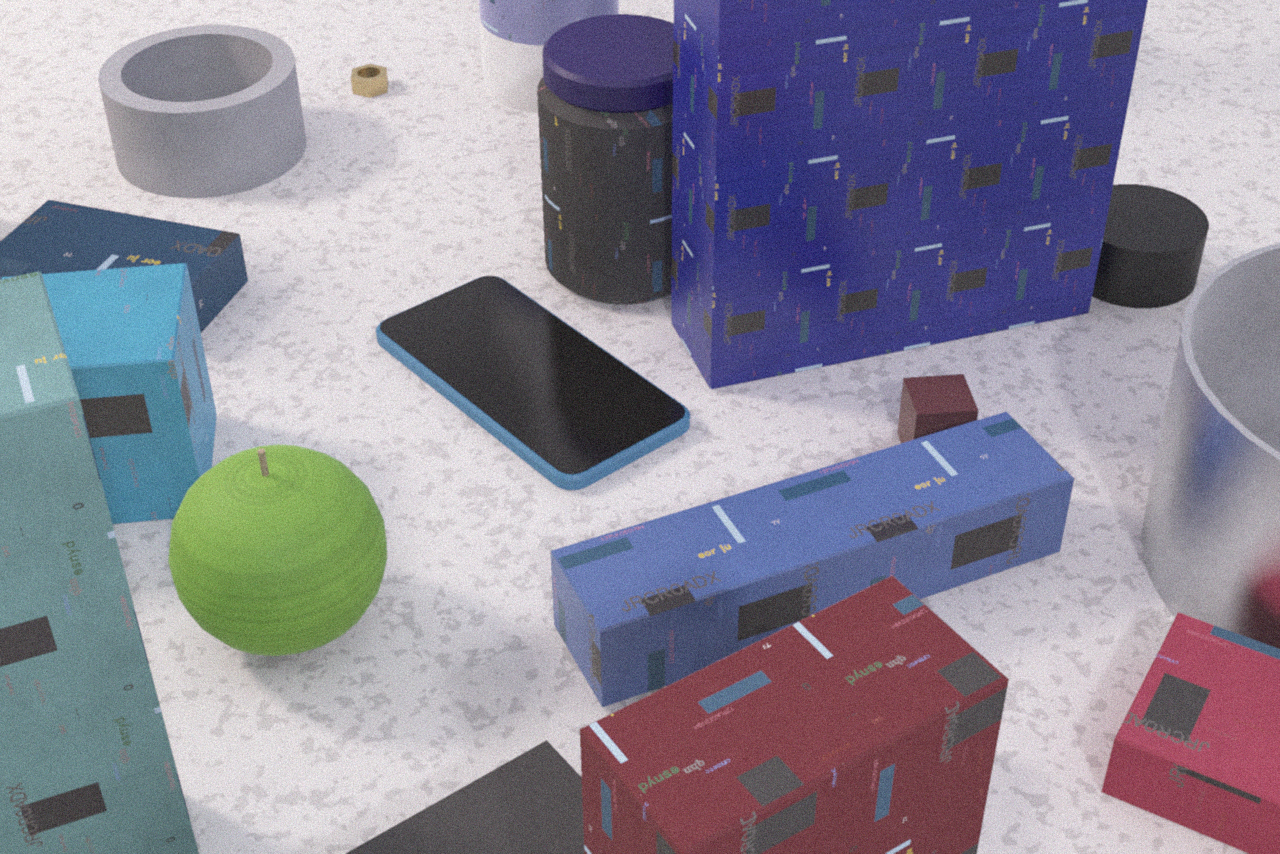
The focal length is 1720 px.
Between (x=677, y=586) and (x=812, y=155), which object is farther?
(x=812, y=155)

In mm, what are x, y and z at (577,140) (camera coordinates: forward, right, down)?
(735, -27, -123)

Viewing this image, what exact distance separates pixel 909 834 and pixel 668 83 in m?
0.424

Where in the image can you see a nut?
(369, 80)

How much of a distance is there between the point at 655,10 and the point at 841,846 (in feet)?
2.483

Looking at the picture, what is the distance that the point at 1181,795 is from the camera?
21.49 inches

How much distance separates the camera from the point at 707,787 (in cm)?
33.7

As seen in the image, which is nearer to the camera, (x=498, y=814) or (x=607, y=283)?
(x=498, y=814)

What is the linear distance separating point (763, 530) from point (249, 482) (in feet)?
0.588

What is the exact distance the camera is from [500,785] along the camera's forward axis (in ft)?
1.685

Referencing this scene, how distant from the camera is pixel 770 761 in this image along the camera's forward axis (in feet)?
1.123

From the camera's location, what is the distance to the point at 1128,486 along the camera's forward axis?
27.02 inches

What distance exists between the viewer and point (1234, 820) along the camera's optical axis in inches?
21.25

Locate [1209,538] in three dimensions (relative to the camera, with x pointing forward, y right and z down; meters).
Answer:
(0.594, 0.197, 0.039)

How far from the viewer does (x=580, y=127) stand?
2.396 feet

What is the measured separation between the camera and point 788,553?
60.0 cm

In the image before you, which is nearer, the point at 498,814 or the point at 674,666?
the point at 498,814

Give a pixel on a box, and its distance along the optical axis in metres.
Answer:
(804, 551), 0.601 metres

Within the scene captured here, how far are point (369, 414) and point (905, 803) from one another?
1.342ft
